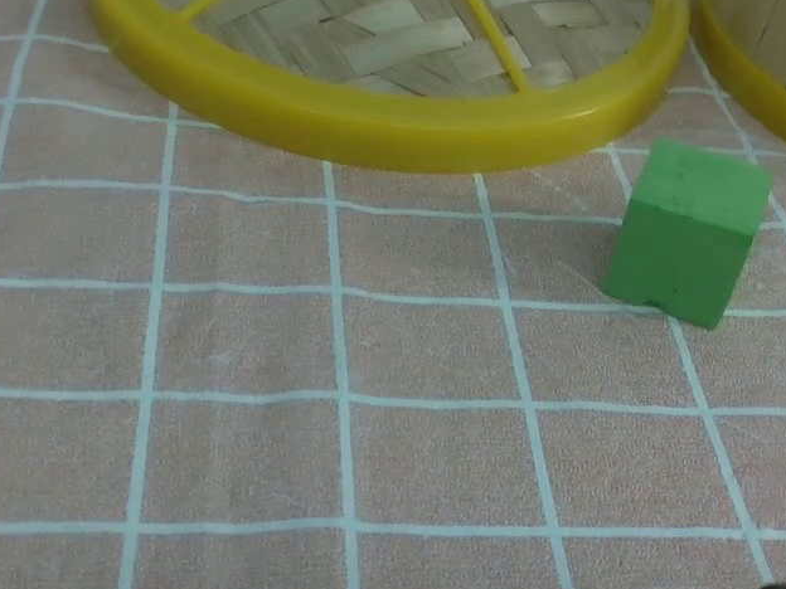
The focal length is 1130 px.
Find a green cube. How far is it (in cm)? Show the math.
Position in the image: (700, 194)
Endpoints: (661, 309), (716, 153)
Span in pixels = sqrt((716 - 661)^2 + (309 - 153)^2) = 165 px
True span: about 4.7 cm
Distance = focal length * true span / span in pixels = 1130 * 4.7 / 165 = 32.2 cm
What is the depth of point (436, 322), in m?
0.314
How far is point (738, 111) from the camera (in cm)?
41.4
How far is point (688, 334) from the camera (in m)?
0.325
